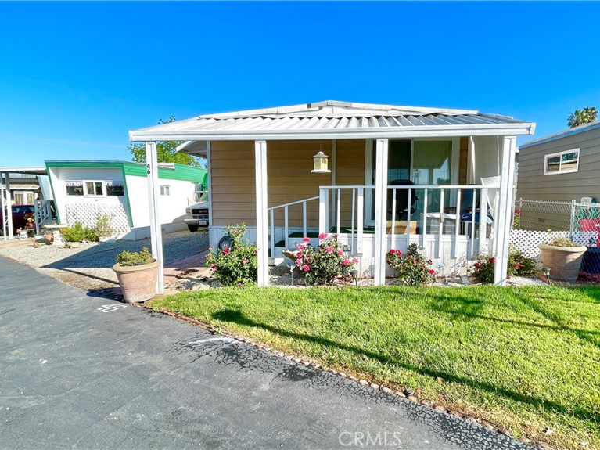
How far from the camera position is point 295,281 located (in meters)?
5.19

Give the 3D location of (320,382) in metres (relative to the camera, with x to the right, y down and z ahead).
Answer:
(0.17, 1.26, 2.42)

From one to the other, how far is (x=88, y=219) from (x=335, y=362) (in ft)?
41.6

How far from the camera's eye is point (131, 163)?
11812 mm

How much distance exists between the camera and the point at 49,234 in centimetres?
1104

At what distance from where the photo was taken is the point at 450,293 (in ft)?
12.9

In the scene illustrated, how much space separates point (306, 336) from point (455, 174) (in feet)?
16.0

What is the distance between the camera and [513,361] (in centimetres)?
240

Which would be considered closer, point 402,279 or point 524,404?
point 524,404

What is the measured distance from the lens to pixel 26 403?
7.96 feet

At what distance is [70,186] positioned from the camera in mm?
12402

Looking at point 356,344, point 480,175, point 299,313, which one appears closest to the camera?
point 356,344

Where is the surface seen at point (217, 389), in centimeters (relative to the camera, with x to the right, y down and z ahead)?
(-63, 129, 244)

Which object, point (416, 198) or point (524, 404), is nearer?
point (524, 404)

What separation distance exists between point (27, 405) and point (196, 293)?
2.28 meters

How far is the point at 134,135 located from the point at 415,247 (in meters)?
4.61

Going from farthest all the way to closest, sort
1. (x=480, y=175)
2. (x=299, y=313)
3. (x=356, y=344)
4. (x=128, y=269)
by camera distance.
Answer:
1. (x=480, y=175)
2. (x=128, y=269)
3. (x=299, y=313)
4. (x=356, y=344)

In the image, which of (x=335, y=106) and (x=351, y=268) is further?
(x=335, y=106)

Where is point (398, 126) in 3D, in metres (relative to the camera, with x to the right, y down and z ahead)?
(1.43, -1.41, 4.23)

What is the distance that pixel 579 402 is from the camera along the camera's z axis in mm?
1901

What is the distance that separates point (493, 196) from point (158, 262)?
5514mm

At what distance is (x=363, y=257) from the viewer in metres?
5.13

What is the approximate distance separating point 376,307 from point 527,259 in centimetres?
312
